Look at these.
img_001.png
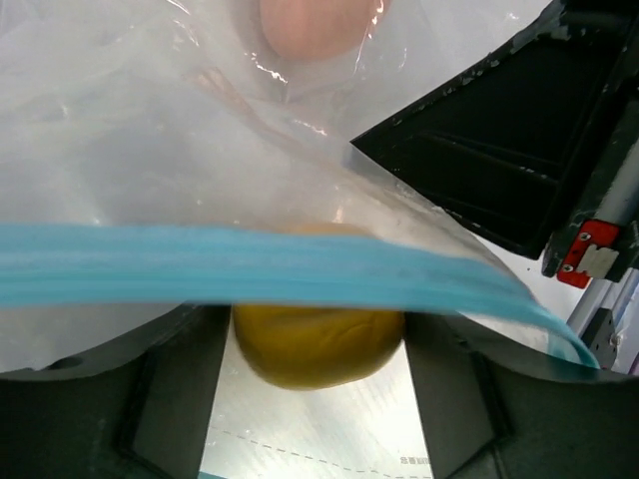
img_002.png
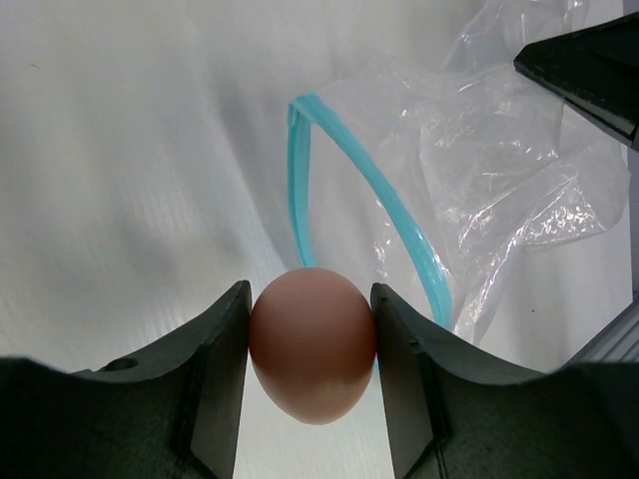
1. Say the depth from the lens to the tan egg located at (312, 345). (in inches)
Estimated at 4.7 inches.
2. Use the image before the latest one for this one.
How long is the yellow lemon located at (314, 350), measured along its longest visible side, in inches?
My estimate is 1.9 inches.
